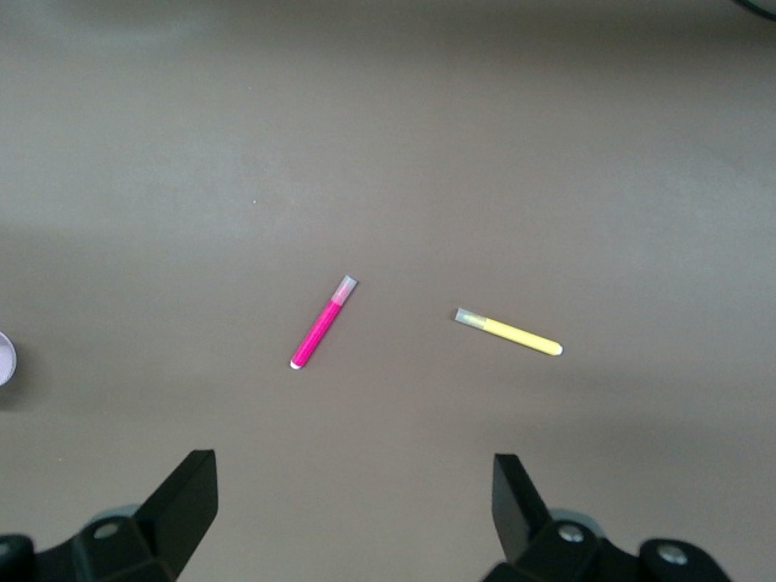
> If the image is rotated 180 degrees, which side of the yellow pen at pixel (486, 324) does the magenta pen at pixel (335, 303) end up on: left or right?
right
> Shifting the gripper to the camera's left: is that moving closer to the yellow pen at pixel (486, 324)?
no
